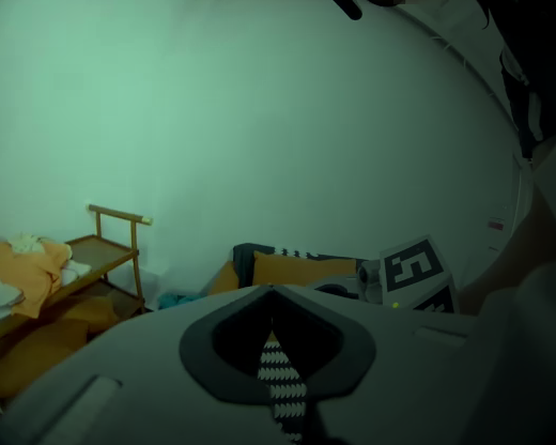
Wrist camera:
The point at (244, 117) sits 727 millimeters from the camera.
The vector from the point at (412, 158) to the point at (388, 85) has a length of 526 millimeters.
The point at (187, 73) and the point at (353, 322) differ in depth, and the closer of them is the point at (353, 322).
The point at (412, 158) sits 843 millimeters from the camera.
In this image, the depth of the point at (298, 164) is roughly 803 millimeters.
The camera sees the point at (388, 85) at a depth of 727 millimeters.
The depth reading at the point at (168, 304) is 720 millimeters.
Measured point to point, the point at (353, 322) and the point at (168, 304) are 993 millimeters apart.
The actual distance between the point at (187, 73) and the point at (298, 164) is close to 848 millimeters.
